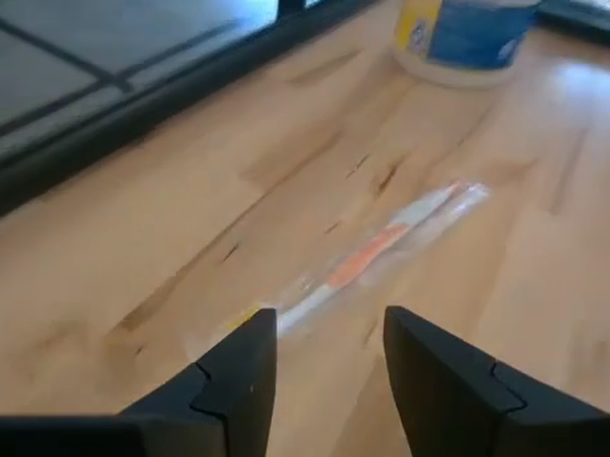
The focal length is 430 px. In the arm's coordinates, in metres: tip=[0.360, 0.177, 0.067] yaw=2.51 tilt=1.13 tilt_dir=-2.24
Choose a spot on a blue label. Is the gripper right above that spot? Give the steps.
Blue label: pixel (481, 28)
Where the gripper would land: (306, 434)
Error right in the image ≈ 0.130 m
Error up in the image ≈ 0.278 m
Image right, in the arm's axes = (cos(yaw), sin(yaw)) = (cos(2.51), sin(2.51)) = (-0.807, 0.590)
Image up, in the arm's axes = (-sin(yaw), cos(yaw)) = (-0.590, -0.807)
Move = error right × image right + error up × image up = 0.130 × (-0.807, 0.590) + 0.278 × (-0.590, -0.807) = (-0.269, -0.148) m
Target = tip + move = (0.360, 0.177) + (-0.269, -0.148) = (0.091, 0.029) m
Distance to move = √((-0.269)² + (-0.148)²) = 0.307 m
Lined up (within 0.02 m)? 0.307 ≥ 0.02, so no
